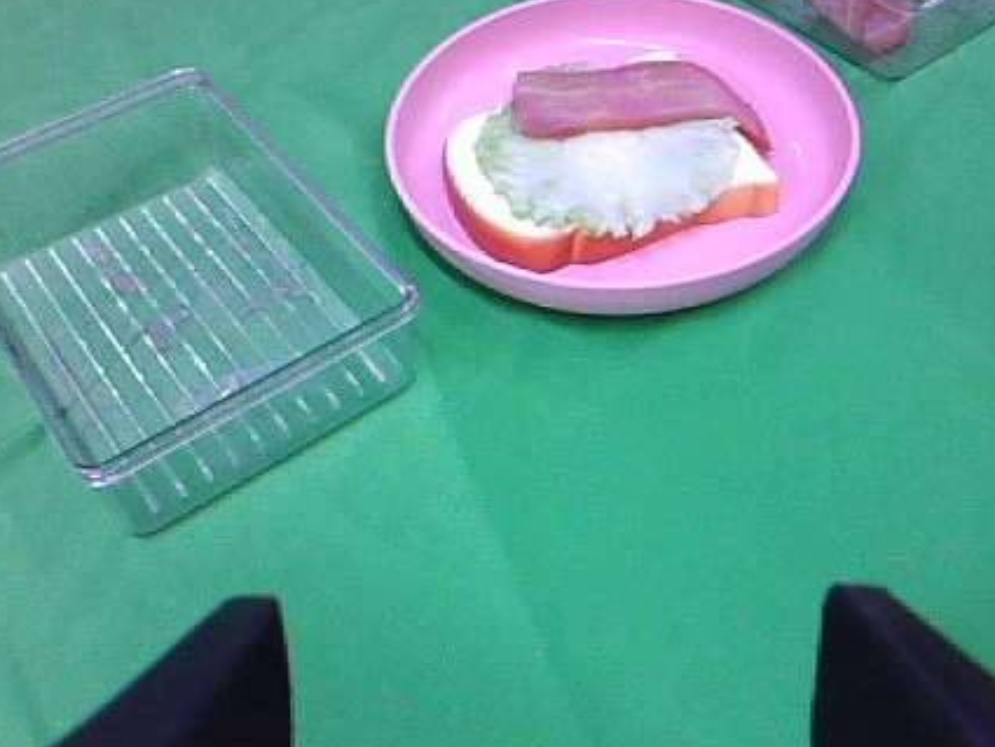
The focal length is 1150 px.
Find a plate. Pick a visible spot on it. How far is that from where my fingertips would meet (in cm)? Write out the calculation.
Where the fingertips would meet: pixel (544, 671), depth ~ 12.1 cm
Plate: pixel (600, 26), depth ~ 58.6 cm
Forward = object depth - fingertip depth = 58.6 - 12.1 = 46.5 cm
Right of the fingertips ~ 2.8 cm
Down from the fingertips ~ -20.4 cm
Distance = sqrt(forward**2 + right**2 + down**2) = sqrt(46.5**2 + 2.8**2 + (-20.4)**2) = 50.9 cm
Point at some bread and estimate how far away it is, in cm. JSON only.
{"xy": [516, 242], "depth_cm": 48.9}
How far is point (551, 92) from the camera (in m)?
0.534
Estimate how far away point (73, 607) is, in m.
0.404
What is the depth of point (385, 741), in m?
0.368
